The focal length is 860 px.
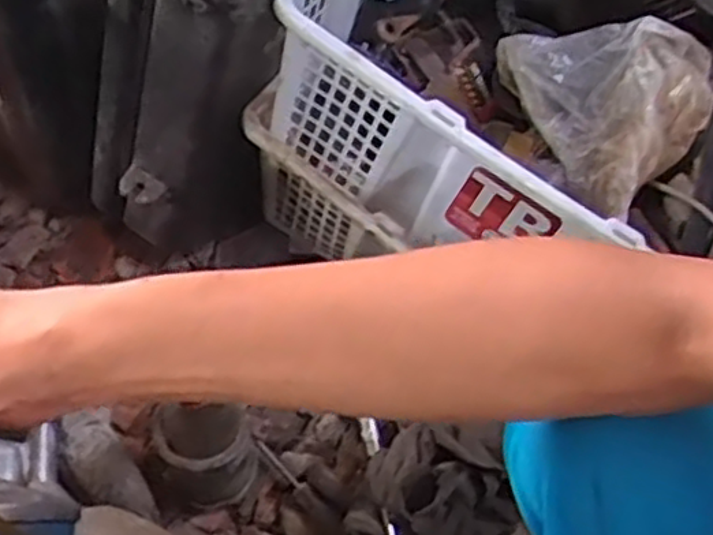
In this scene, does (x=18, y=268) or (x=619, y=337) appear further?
(x=18, y=268)

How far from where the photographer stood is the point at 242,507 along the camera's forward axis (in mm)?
804

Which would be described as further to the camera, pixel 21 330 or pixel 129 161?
pixel 129 161

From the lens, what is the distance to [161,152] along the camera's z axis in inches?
30.08

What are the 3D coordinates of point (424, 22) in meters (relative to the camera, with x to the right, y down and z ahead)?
(0.059, -0.214, 0.752)

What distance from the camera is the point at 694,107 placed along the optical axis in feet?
2.093

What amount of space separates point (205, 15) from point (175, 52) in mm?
48

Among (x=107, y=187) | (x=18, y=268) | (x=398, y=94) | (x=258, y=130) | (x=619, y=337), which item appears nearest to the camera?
(x=619, y=337)

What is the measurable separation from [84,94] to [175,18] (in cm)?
21.3

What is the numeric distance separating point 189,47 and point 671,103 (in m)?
0.366

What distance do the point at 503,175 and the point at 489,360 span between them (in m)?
0.326

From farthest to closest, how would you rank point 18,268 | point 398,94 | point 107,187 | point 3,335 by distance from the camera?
point 18,268
point 107,187
point 398,94
point 3,335

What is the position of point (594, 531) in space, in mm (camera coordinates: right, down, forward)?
(109, 121, 386)

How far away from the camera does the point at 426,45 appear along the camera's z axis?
2.493ft

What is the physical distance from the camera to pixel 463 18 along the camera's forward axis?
0.747 metres

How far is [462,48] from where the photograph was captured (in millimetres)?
752

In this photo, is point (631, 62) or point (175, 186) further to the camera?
point (175, 186)

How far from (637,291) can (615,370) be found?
0.033 metres

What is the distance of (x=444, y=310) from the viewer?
1.081ft

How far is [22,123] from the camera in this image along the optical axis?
2.710 feet

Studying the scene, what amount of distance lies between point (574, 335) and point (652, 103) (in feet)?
1.214

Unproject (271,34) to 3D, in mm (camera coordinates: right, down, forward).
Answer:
(-66, -182, 678)

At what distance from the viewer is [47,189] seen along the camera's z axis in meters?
0.956
